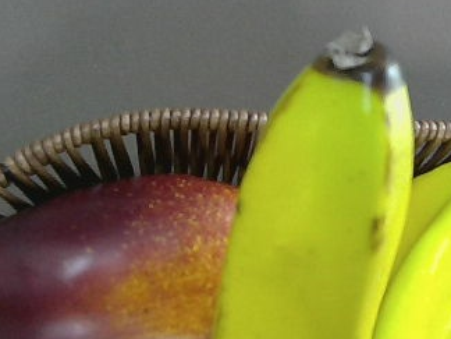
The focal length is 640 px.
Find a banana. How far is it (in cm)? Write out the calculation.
Pixel: (325, 190)
Edges: (235, 218), (394, 251)
Size in pixels = sqrt((394 - 235)^2 + (251 - 218)^2) = 162 px
Actual size: about 3.1 cm
Depth = focal length * actual size / size in pixels = 640 * 3.1 / 162 = 12.2 cm
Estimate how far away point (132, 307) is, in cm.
18.5
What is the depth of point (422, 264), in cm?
19.6
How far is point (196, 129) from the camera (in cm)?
21.5
